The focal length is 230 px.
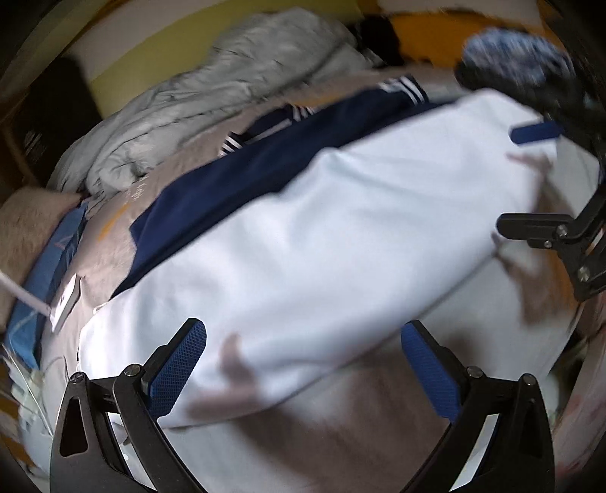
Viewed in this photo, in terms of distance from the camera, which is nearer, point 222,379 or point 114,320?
point 222,379

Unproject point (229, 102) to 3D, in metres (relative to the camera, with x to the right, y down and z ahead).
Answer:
(-0.221, -0.462, 0.581)

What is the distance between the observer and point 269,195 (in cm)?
21.4

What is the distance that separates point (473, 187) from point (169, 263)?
28.1 cm

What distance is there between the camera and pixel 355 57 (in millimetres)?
570

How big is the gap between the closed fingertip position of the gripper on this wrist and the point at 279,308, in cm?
1.6

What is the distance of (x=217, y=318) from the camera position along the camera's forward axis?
147 millimetres

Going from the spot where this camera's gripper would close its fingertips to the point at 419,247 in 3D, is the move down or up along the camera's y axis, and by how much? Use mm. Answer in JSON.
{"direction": "up", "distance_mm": 38}

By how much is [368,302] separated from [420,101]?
0.331 metres

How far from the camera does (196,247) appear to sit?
0.198m

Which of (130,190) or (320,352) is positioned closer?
(320,352)

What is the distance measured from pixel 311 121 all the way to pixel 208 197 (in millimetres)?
207

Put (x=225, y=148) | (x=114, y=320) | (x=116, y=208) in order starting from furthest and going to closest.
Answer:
(x=116, y=208), (x=225, y=148), (x=114, y=320)

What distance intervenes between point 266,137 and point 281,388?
376 millimetres

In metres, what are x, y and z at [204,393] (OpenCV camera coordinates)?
(-0.061, 0.087, 0.118)

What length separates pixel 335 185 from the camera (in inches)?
7.25

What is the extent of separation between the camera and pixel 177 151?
1.953 feet

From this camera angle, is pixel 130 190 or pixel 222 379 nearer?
pixel 222 379

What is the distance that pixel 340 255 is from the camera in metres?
0.150

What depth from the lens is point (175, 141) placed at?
57.0 cm

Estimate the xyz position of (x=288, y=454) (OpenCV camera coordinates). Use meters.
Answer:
(-0.008, 0.117, 0.099)

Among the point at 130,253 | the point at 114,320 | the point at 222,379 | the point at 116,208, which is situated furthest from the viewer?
the point at 116,208

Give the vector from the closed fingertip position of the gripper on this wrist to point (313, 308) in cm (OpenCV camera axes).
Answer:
(0.7, -0.3, 0.1)

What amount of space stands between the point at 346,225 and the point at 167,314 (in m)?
0.151

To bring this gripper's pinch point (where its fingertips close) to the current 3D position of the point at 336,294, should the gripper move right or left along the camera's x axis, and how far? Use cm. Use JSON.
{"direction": "right", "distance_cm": 2.1}

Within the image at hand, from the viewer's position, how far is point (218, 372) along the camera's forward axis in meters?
0.121

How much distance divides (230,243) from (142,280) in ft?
0.320
